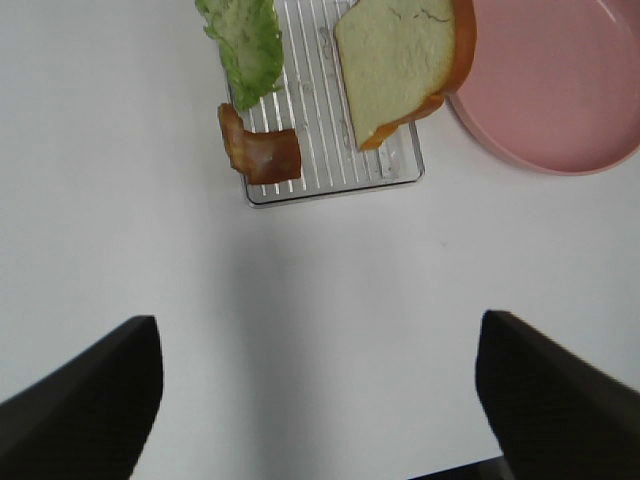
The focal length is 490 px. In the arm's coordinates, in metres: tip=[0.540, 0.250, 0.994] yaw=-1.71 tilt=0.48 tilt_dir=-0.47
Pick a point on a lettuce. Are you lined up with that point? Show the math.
Lettuce: at (243, 25)
Where the gripper would land: (252, 289)
Offset right in the picture ≈ -0.015 m
Offset up in the picture ≈ 0.199 m
Picture right, in the arm's axes = (cos(yaw), sin(yaw)) = (cos(-1.71), sin(-1.71)) = (-0.139, -0.990)
Picture up, in the arm's axes = (-sin(yaw), cos(yaw)) = (0.990, -0.139)
Move = offset right × picture right + offset up × picture up = -0.015 × (-0.139, -0.990) + 0.199 × (0.990, -0.139) = (0.199, -0.013) m
New position = tip + move = (0.540, 0.250) + (0.199, -0.013) = (0.739, 0.237) m
Length of the move = √(0.199² + (-0.013)²) = 0.199 m
Lined up (within 0.02 m)? 0.199 ≥ 0.02, so no
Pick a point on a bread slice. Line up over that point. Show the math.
Bread slice: at (405, 49)
Where the gripper would land: (252, 289)
Offset right in the picture ≈ 0.091 m
Offset up in the picture ≈ 0.163 m
Picture right, in the arm's axes = (cos(yaw), sin(yaw)) = (cos(-1.71), sin(-1.71)) = (-0.139, -0.990)
Picture up, in the arm's axes = (-sin(yaw), cos(yaw)) = (0.990, -0.139)
Move = offset right × picture right + offset up × picture up = 0.091 × (-0.139, -0.990) + 0.163 × (0.990, -0.139) = (0.149, -0.113) m
New position = tip + move = (0.540, 0.250) + (0.149, -0.113) = (0.689, 0.137) m
Length of the move = √(0.149² + (-0.113)²) = 0.187 m
Lined up to begin with (within 0.02 m)? 0.187 ≥ 0.02, so no
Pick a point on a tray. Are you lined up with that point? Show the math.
Tray: at (310, 104)
Where the gripper would land: (252, 289)
Offset right in the picture ≈ 0.043 m
Offset up in the picture ≈ 0.150 m
Picture right, in the arm's axes = (cos(yaw), sin(yaw)) = (cos(-1.71), sin(-1.71)) = (-0.139, -0.990)
Picture up, in the arm's axes = (-sin(yaw), cos(yaw)) = (0.990, -0.139)
Move = offset right × picture right + offset up × picture up = 0.043 × (-0.139, -0.990) + 0.150 × (0.990, -0.139) = (0.143, -0.063) m
New position = tip + move = (0.540, 0.250) + (0.143, -0.063) = (0.683, 0.187) m
Length of the move = √(0.143² + (-0.063)²) = 0.156 m
Lined up (within 0.02 m)? 0.156 ≥ 0.02, so no
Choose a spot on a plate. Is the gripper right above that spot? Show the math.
Plate: at (547, 97)
Where the gripper would land: (252, 289)
Offset right in the picture ≈ 0.254 m
Offset up in the picture ≈ 0.171 m
Picture right, in the arm's axes = (cos(yaw), sin(yaw)) = (cos(-1.71), sin(-1.71)) = (-0.139, -0.990)
Picture up, in the arm's axes = (-sin(yaw), cos(yaw)) = (0.990, -0.139)
Move = offset right × picture right + offset up × picture up = 0.254 × (-0.139, -0.990) + 0.171 × (0.990, -0.139) = (0.134, -0.275) m
New position = tip + move = (0.540, 0.250) + (0.134, -0.275) = (0.674, -0.025) m
Length of the move = √(0.134² + (-0.275)²) = 0.306 m
Lined up (within 0.02 m)? 0.306 ≥ 0.02, so no
